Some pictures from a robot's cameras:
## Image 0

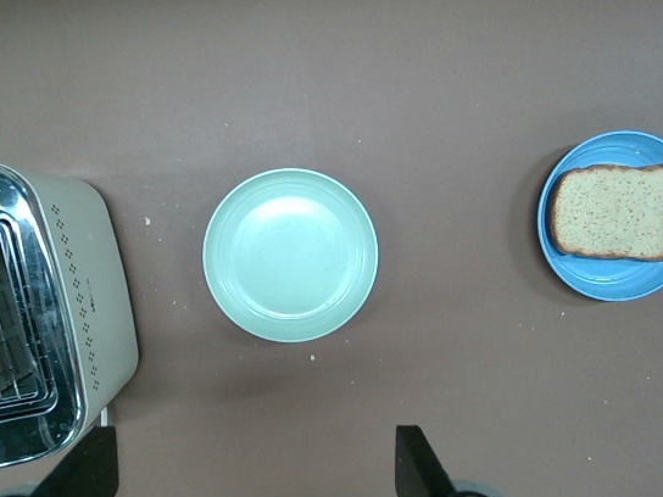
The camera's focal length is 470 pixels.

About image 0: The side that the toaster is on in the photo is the left.
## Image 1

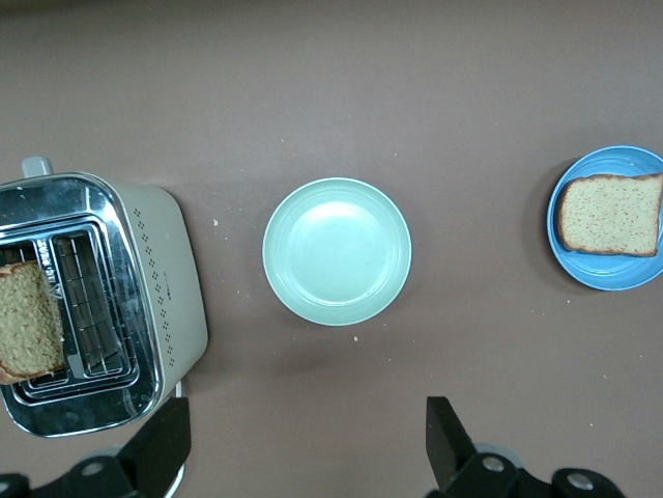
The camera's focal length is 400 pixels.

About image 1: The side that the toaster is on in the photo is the left.
